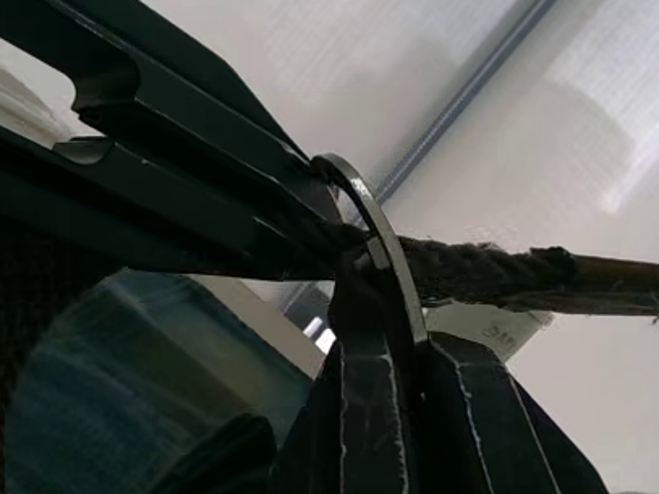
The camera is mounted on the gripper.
From the viewpoint of this shot, is point (209, 315) under 9.2 inches away?
A: No B: Yes
A
Do you think the buckle at (387, 253) or point (514, 23) is closer to the camera?
A: the buckle at (387, 253) B: point (514, 23)
A
closer one? point (520, 41) / point (230, 305)
A: point (230, 305) B: point (520, 41)
A
